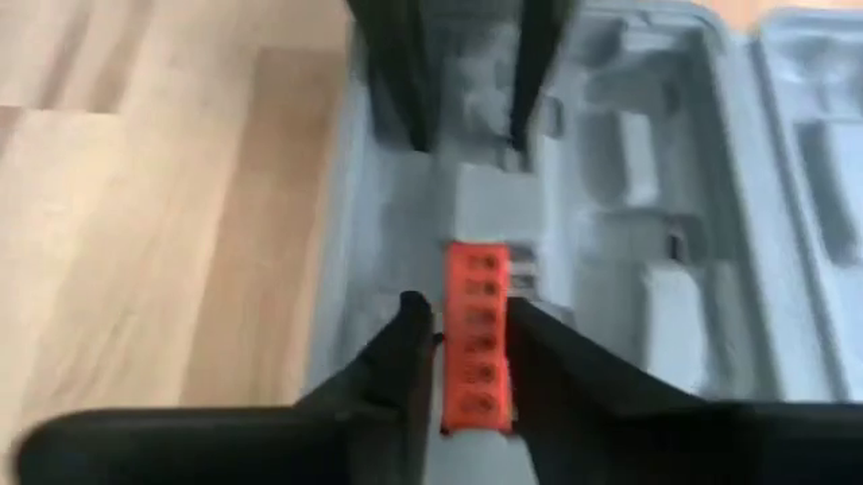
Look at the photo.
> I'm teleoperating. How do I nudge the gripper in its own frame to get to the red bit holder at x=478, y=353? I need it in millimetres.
right: 0 mm, down: 5 mm, back: 8 mm
